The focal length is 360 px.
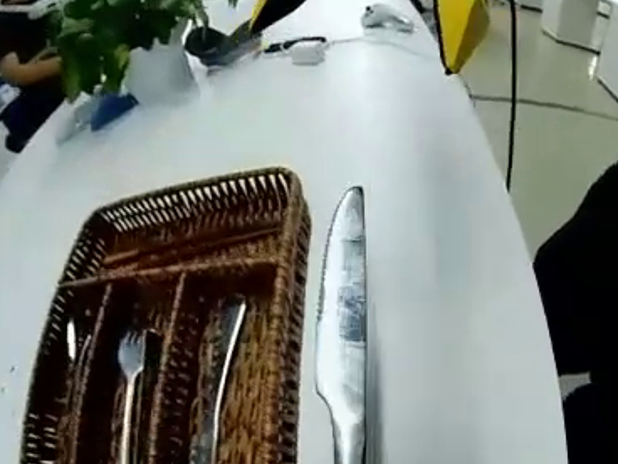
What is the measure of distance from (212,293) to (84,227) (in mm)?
194

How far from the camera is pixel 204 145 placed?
468 mm

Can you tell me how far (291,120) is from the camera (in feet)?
1.501

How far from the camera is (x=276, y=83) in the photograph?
546 mm

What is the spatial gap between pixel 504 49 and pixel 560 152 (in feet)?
4.225

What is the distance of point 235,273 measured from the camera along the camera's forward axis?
0.264m

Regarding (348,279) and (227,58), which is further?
(227,58)

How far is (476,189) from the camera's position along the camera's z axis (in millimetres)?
323

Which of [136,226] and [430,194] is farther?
[136,226]

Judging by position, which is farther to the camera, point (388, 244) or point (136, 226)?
point (136, 226)

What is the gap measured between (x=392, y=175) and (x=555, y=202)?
1229mm

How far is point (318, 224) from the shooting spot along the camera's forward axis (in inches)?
12.95

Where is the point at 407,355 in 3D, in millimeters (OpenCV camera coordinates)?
(70, 87, 234)

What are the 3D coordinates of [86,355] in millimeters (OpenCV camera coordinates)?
(-223, 103, 284)

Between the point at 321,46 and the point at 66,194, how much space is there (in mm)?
495

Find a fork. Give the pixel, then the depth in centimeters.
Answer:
(126, 390), 25.7 centimeters

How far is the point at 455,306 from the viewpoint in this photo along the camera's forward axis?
0.250 meters

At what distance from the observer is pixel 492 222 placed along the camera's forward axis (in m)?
0.294
